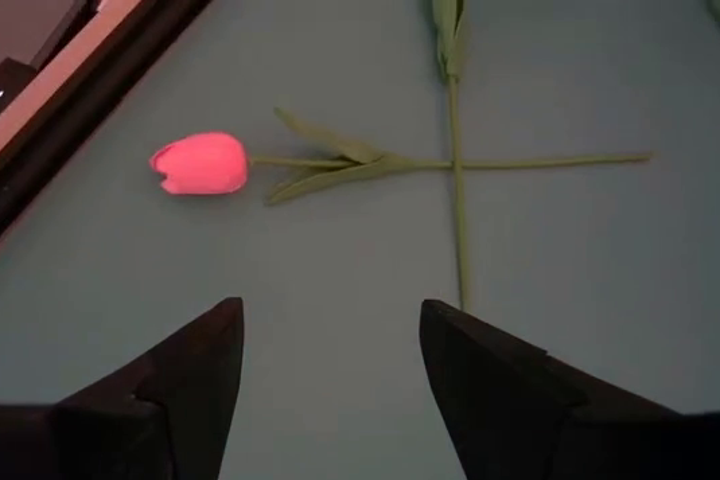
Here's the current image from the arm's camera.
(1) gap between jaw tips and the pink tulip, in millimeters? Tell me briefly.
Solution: The gap from the gripper tips to the pink tulip is around 148 mm.
